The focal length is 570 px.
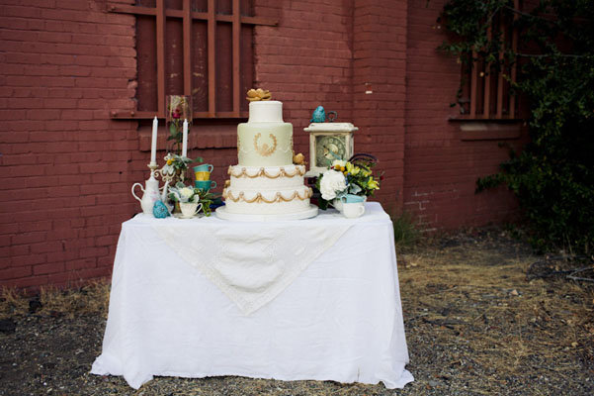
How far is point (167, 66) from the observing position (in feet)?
16.9

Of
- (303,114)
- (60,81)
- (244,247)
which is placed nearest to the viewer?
(244,247)

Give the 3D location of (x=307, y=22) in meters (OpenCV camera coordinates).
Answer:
(0.11, -1.78, 5.79)

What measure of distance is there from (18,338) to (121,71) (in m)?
2.27

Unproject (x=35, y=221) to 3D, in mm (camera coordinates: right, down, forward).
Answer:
(-2139, 190, 4648)

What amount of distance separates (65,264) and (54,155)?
3.03 ft

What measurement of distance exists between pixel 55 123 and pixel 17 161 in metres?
0.43

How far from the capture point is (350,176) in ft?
11.5

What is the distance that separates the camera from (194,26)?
5223mm

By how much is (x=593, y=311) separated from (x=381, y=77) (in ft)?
10.1

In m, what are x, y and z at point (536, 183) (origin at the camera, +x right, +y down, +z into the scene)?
(2.81, -0.17, 6.68)

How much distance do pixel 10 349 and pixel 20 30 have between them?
2419 millimetres

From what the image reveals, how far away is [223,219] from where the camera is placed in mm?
3346

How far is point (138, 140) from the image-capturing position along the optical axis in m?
4.99

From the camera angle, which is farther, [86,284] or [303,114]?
[303,114]

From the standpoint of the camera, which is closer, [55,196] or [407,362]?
[407,362]

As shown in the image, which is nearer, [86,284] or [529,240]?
[86,284]

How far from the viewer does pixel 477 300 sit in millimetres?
4922

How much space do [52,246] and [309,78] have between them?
293 cm

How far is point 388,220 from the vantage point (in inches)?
131

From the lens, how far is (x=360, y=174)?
351cm

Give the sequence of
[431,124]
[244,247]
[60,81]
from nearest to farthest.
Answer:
1. [244,247]
2. [60,81]
3. [431,124]

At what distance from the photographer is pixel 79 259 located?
4.89 metres
